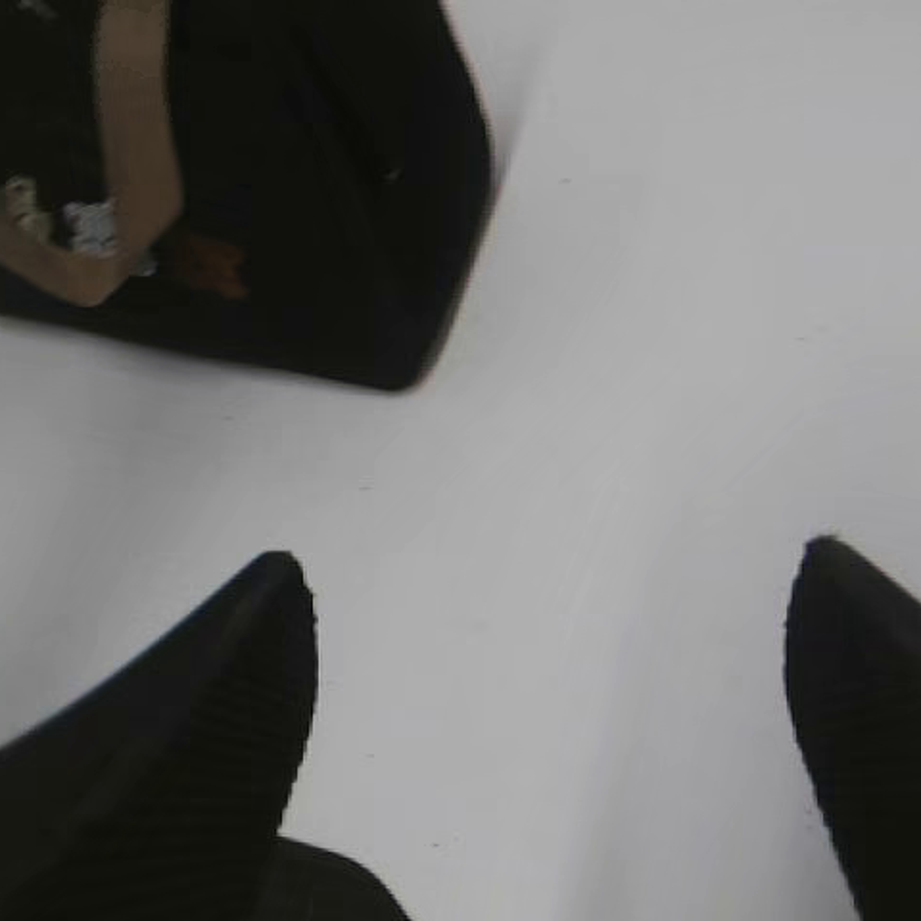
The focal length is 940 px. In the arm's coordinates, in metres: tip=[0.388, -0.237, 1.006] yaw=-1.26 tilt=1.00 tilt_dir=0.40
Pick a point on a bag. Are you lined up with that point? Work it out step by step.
Bag: at (330, 210)
Spot straight below the gripper: (638, 866)
Offset right in the picture ≈ -0.101 m
Offset up in the picture ≈ 0.226 m
Picture right, in the arm's axes = (cos(yaw), sin(yaw)) = (cos(-1.26), sin(-1.26)) = (0.306, -0.952)
Picture up, in the arm's axes = (-sin(yaw), cos(yaw)) = (0.952, 0.306)
Move = offset right * picture right + offset up * picture up = -0.101 * (0.306, -0.952) + 0.226 * (0.952, 0.306) = (0.184, 0.165) m
Target = tip + move = (0.388, -0.237) + (0.184, 0.165) = (0.572, -0.072) m
Distance to move = sqrt(0.184^2 + 0.165^2) = 0.247 m
Lined up (within 0.02 m)? 0.247 >= 0.02, so no
